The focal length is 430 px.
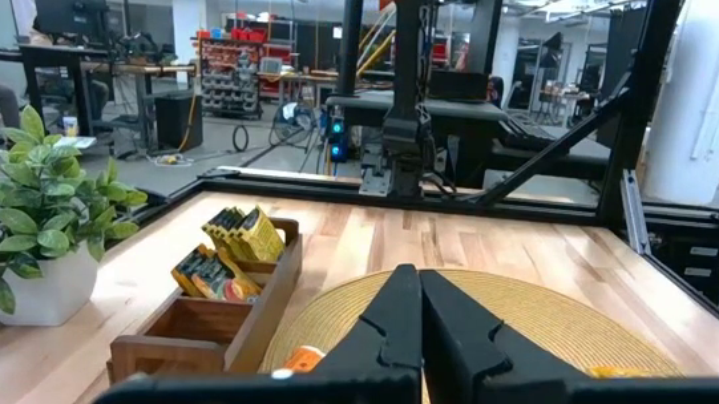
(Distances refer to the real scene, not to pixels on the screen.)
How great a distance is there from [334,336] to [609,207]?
56.5 cm

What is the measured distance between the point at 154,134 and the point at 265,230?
345.9cm

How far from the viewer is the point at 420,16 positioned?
0.630 metres

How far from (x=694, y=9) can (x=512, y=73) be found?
1522mm

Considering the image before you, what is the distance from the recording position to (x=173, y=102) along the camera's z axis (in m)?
3.593

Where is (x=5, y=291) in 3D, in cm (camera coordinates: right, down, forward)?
(-30.3, 7.7, 38.2)

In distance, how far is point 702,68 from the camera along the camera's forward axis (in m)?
3.450

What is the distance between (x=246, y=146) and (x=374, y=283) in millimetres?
2967

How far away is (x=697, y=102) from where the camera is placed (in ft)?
11.492

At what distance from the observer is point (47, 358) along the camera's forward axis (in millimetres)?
385

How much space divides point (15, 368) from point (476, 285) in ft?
1.513

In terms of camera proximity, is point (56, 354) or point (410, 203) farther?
point (410, 203)

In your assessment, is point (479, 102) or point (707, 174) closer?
point (479, 102)

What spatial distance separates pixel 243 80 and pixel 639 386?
4652mm

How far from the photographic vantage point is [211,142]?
11.120ft

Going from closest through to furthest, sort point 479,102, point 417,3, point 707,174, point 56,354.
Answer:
point 56,354 < point 417,3 < point 479,102 < point 707,174

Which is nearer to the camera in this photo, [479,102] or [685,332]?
[685,332]

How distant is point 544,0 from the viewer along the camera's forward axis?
12.580 feet

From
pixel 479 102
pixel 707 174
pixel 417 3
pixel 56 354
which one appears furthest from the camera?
pixel 707 174

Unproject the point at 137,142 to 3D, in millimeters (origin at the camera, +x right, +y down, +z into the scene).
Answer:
(-1671, -445, 3346)

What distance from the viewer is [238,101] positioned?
4.410 meters

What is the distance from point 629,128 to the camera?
67.8 cm

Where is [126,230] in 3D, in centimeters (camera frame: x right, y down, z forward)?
(-24.0, 3.0, 45.7)
